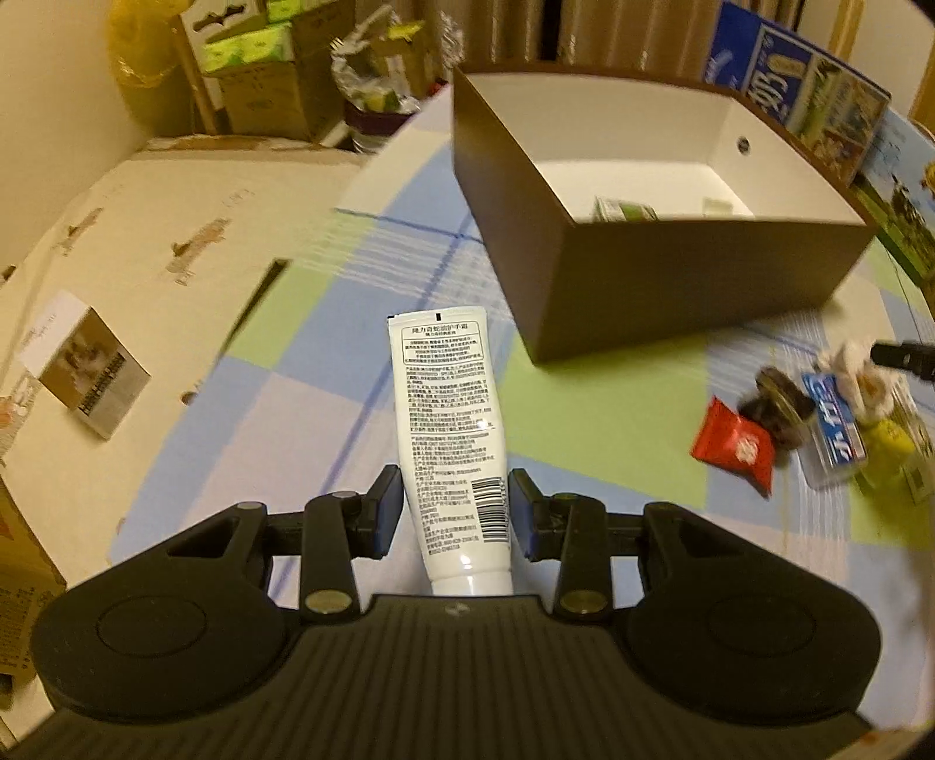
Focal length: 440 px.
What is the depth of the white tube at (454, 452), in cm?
16.0
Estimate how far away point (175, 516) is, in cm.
21.5
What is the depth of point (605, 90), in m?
0.351
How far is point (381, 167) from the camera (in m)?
0.412
